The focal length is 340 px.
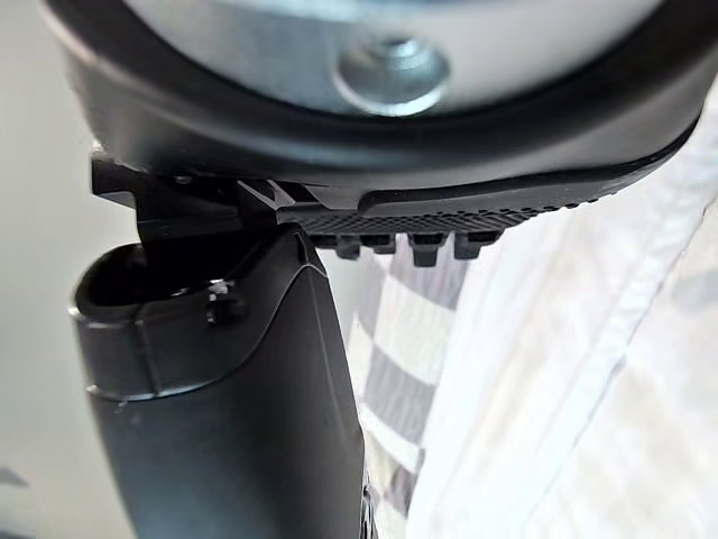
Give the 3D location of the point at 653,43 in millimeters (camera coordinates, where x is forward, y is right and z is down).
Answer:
(47, 41, -33)

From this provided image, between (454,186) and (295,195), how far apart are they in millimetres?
34

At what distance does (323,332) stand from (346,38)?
5.6 cm

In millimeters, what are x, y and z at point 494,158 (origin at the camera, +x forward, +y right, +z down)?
(58, 22, -20)

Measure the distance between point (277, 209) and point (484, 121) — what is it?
0.158ft

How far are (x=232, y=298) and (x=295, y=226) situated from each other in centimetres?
2.5

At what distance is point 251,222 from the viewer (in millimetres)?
69

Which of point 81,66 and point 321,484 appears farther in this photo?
point 321,484

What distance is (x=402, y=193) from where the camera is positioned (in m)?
0.069

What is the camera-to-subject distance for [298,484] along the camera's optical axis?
65mm

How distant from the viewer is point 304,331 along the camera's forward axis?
70 mm

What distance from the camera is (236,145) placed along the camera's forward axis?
2.18 inches

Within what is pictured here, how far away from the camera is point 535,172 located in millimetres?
64

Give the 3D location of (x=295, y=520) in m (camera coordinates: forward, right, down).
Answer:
(0.066, -0.014, 0.048)

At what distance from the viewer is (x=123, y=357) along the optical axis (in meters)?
0.051

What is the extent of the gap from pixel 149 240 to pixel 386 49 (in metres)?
0.056

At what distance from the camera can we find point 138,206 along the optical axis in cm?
6.6

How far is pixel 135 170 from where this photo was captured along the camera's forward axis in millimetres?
66

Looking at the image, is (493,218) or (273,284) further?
(493,218)

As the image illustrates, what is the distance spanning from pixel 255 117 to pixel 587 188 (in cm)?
6.5
